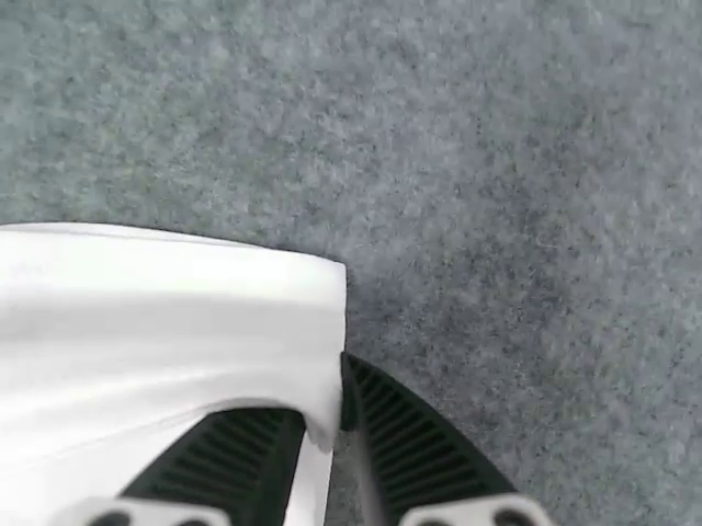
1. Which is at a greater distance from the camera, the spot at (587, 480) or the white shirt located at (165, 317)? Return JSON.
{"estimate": "spot at (587, 480)"}
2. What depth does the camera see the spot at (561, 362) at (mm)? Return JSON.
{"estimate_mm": 178}
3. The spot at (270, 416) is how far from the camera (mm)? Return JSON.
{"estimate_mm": 101}
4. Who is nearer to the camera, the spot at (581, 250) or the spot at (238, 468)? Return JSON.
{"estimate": "spot at (238, 468)"}
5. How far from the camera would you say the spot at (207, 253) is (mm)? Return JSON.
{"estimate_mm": 138}
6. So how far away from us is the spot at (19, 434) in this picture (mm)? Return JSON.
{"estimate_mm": 119}
